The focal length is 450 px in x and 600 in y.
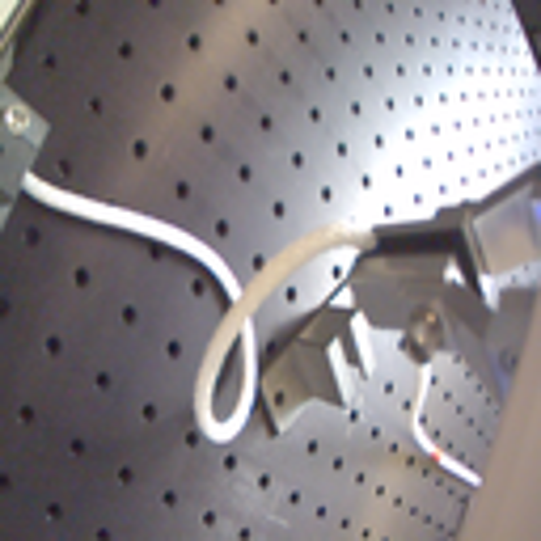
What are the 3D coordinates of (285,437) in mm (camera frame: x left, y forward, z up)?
(-6, 233, -66)

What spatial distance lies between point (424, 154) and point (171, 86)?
190mm

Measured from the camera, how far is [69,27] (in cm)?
16.2

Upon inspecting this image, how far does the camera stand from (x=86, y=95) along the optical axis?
16.8cm

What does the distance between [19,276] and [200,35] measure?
0.12m

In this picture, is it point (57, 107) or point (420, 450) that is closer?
point (57, 107)

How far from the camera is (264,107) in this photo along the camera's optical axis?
0.22 metres

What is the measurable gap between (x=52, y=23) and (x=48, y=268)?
0.250 feet

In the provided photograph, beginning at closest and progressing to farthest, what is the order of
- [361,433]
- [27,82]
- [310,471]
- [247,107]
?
[27,82]
[247,107]
[310,471]
[361,433]

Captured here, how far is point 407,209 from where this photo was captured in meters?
0.29

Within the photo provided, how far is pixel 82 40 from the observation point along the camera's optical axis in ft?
0.54

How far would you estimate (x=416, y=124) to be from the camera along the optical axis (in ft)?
0.97

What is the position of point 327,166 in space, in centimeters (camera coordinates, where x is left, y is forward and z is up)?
(-3.0, 24.6, 4.5)

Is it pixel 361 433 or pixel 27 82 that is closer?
pixel 27 82

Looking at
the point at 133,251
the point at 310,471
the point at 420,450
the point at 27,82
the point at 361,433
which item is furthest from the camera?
the point at 420,450

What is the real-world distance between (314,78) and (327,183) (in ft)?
0.15

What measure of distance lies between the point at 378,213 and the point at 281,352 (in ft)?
0.31

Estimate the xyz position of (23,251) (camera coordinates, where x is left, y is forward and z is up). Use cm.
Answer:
(9.8, 15.5, 0.7)

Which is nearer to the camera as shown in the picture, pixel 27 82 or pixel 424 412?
pixel 27 82

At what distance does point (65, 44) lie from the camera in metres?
0.16

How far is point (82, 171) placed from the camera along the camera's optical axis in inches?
6.62

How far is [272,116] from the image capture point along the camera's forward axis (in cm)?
22.3

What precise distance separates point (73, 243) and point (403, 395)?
0.731 feet
